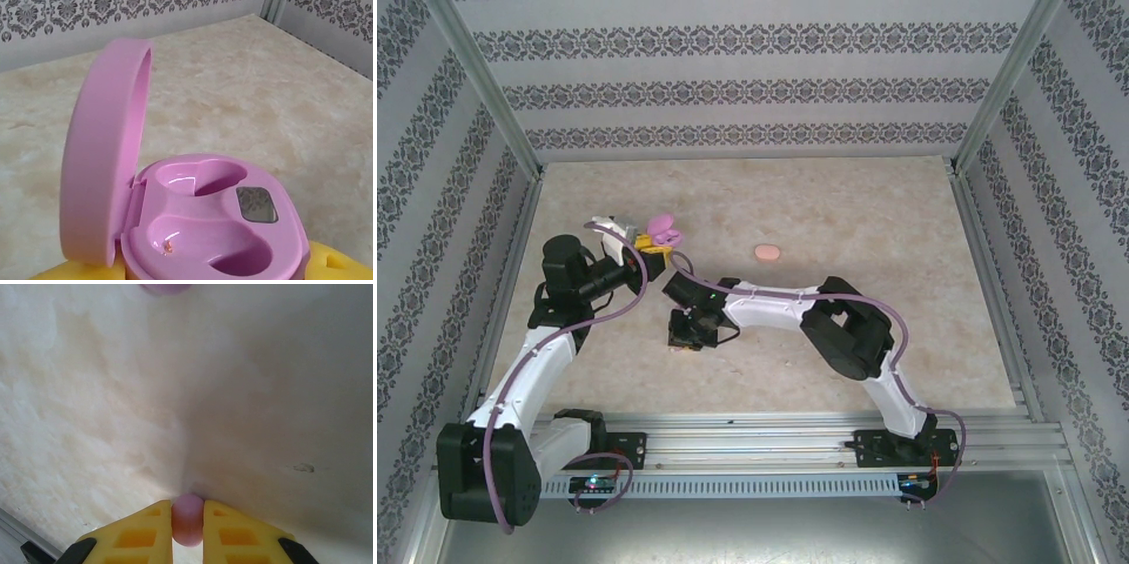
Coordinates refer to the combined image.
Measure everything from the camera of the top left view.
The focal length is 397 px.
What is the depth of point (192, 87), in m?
0.61
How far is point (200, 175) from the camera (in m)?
0.11
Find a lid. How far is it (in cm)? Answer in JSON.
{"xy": [104, 149], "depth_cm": 6.0}
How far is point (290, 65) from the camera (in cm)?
74.2
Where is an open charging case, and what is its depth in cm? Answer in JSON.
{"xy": [213, 231], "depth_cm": 8.7}
